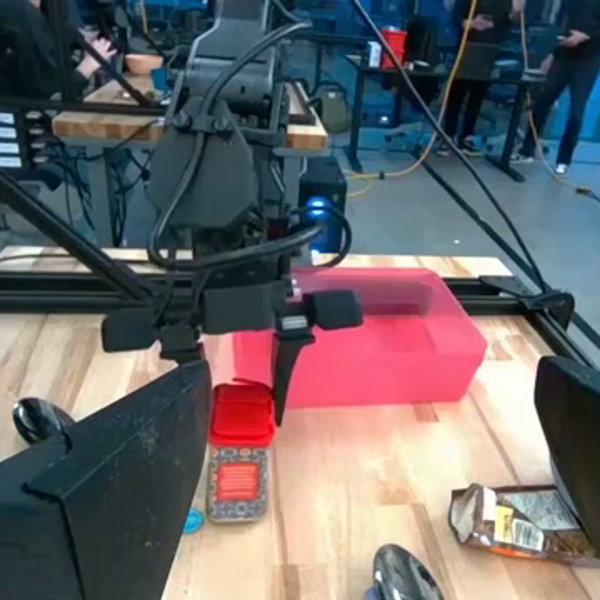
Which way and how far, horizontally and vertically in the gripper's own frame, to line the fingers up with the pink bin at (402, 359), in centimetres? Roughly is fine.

Right: 5 cm, down: 18 cm.

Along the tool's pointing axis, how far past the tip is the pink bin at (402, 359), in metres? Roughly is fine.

0.37 m.

